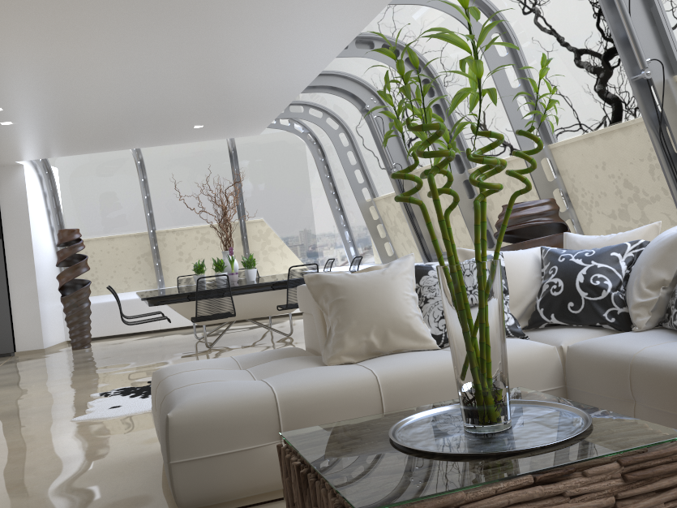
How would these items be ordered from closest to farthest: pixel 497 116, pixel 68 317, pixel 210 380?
1. pixel 210 380
2. pixel 497 116
3. pixel 68 317

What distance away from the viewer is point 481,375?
2.18 meters

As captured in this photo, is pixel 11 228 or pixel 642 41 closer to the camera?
pixel 642 41

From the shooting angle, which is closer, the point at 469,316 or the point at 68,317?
the point at 469,316

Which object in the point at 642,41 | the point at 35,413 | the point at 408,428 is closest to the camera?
the point at 408,428

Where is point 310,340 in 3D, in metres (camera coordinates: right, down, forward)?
(-0.16, 0.51, 4.26)

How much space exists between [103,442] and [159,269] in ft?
27.0

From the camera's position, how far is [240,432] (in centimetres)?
295

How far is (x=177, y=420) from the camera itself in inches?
114

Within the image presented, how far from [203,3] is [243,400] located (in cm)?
327

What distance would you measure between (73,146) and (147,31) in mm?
4973

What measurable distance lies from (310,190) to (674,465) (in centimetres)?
1071

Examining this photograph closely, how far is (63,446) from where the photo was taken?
14.9 ft

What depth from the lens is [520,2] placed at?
594 centimetres

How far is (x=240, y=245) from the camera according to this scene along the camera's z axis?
1250cm

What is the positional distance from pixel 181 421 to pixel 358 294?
113 cm

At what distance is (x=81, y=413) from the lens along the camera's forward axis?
562 cm

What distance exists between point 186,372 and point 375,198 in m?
7.14

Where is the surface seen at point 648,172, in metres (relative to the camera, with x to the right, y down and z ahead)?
(2.33, -0.61, 5.39)

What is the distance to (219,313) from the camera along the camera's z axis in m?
8.26

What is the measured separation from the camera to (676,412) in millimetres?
2730

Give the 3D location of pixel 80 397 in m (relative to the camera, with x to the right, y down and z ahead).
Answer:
(-2.29, 1.27, 6.40)

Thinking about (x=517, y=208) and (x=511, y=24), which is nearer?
(x=517, y=208)
